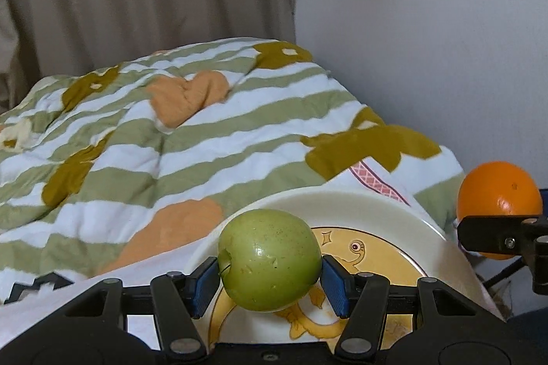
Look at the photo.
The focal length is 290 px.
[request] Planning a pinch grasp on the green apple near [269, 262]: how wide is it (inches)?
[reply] approx. 2.0 inches
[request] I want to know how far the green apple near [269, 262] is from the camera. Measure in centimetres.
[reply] approx. 13.0 centimetres
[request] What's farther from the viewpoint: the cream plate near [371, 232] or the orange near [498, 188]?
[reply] the cream plate
